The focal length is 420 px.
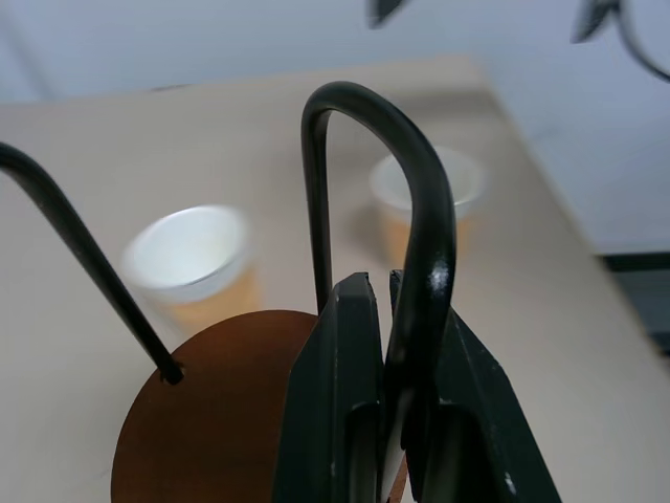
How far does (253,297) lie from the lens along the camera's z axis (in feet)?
0.966

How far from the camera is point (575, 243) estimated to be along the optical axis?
1.124 feet

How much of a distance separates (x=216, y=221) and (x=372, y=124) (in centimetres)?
23.3

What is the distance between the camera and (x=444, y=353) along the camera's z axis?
0.068 m

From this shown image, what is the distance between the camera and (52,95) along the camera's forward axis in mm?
849

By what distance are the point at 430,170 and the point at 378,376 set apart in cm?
3.2

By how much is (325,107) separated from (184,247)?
0.757 feet

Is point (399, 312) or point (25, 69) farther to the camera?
point (25, 69)

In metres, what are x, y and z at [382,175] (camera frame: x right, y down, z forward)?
(0.034, -0.056, 0.297)

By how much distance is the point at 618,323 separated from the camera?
287 millimetres

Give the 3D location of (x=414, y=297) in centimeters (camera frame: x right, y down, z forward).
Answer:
(1.1, 0.6, 6.0)

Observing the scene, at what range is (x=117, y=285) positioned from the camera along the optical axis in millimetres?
102

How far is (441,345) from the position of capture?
0.064 meters

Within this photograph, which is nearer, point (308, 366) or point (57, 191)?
point (308, 366)

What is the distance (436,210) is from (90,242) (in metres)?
0.080

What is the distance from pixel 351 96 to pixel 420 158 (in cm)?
2.0

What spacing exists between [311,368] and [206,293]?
0.664 ft

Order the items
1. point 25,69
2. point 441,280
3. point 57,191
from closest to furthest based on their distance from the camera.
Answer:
1. point 441,280
2. point 57,191
3. point 25,69

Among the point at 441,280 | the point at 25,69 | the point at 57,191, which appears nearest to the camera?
the point at 441,280

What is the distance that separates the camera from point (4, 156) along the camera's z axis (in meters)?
0.078

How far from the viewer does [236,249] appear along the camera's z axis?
0.255 metres

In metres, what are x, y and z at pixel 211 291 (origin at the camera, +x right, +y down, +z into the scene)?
(-0.076, 0.024, 0.254)
